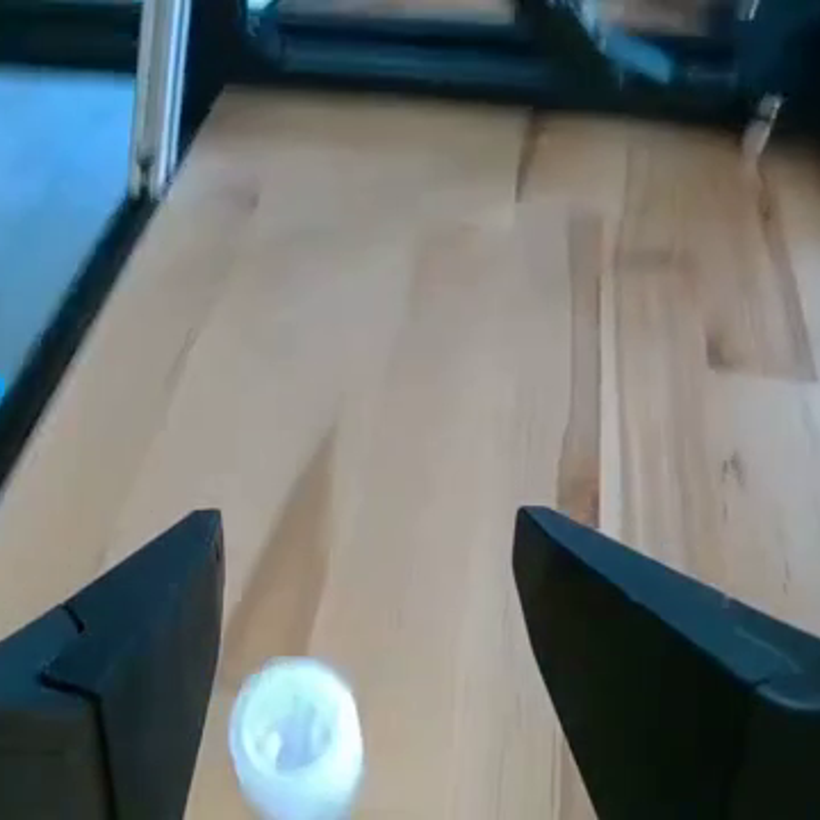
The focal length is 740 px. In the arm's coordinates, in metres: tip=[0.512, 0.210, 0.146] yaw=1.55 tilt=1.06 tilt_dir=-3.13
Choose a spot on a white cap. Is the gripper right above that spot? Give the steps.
White cap: at (292, 720)
Spot straight below the gripper: (376, 782)
Gap right in the picture ≈ -0.020 m
Gap up in the picture ≈ 0.000 m
Picture right, in the arm's axes = (cos(yaw), sin(yaw)) = (cos(1.55), sin(1.55)) = (0.021, 1.000)
Picture up, in the arm's axes = (-sin(yaw), cos(yaw)) = (-1.000, 0.021)
Move = gap right · picture right + gap up · picture up = -0.020 · (0.021, 1.000) + 0.000 · (-1.000, 0.021) = (0.000, -0.020) m
New position = tip + move = (0.512, 0.210) + (0.000, -0.020) = (0.512, 0.190) m
Distance to move = √(0.000² + (-0.020)²) = 0.02000 m
Lined up (within 0.02 m)? 0.02000 ≥ 0.02, so no
